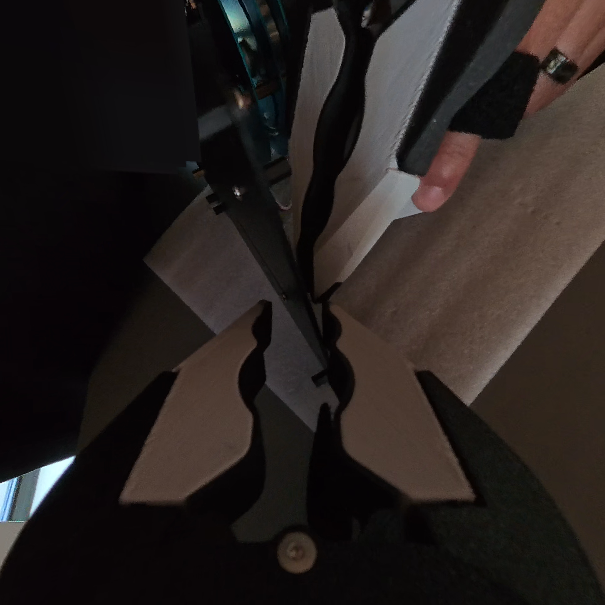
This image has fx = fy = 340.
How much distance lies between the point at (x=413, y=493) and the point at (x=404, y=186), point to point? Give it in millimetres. about 94 mm
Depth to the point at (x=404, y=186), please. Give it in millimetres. about 116 mm
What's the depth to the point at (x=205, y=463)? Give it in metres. about 0.065 m
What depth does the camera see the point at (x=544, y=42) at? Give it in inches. about 4.7 in
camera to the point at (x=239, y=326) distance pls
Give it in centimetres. about 11.4 cm
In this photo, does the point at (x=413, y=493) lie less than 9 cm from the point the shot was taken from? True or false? true
